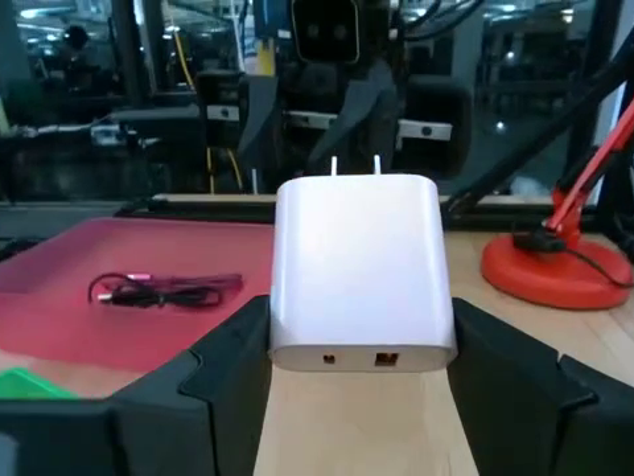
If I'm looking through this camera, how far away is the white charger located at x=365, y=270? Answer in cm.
9.4 centimeters.
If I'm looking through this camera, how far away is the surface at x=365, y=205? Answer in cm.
10.2 centimeters.
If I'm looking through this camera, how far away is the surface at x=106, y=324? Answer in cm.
33.2 centimeters.
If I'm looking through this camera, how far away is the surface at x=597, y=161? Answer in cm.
47.5 centimeters.
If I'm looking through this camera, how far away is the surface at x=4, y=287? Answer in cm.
38.8 centimeters.
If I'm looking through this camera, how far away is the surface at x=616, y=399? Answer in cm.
5.6 centimeters.
